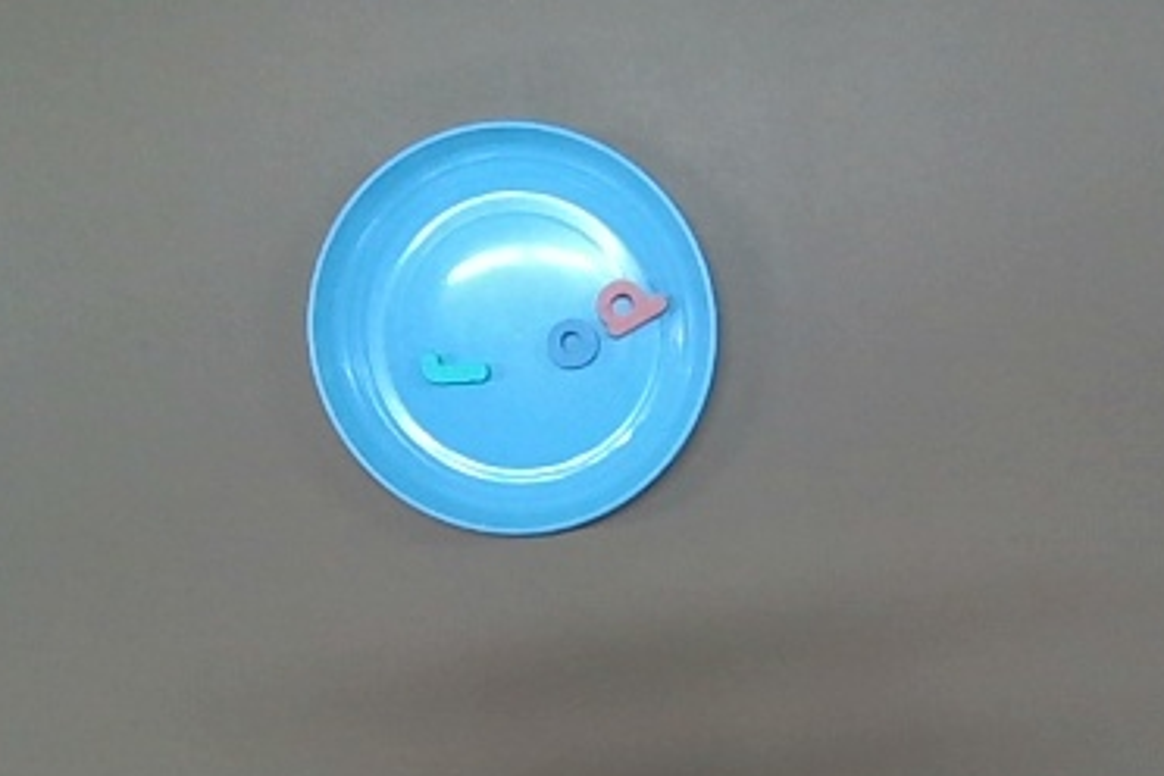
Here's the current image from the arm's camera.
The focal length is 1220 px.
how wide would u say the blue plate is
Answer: Around 19.6cm.
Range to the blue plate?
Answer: Around 60.2cm.
